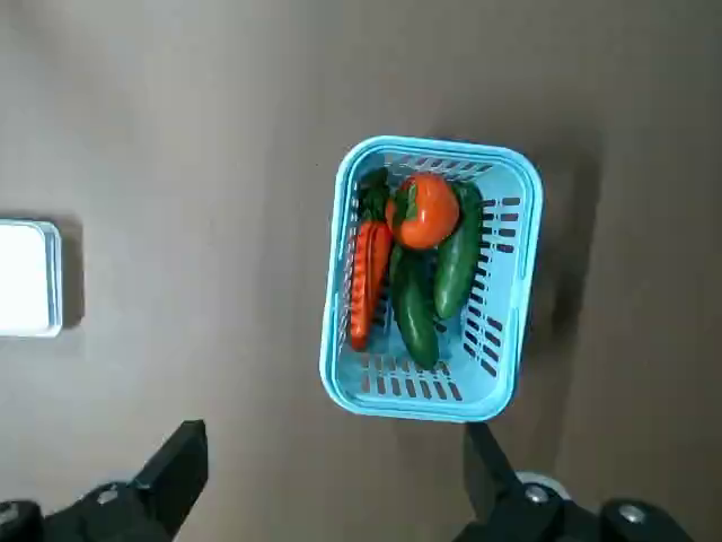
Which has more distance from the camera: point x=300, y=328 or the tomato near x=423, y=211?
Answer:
Point x=300, y=328
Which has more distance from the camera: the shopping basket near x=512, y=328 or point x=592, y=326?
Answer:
Point x=592, y=326
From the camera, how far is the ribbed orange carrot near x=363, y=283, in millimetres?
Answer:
538 mm
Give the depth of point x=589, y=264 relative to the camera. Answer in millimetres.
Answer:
579 mm
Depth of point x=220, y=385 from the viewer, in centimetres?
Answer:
59.2 cm
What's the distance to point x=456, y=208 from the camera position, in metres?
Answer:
0.501 m
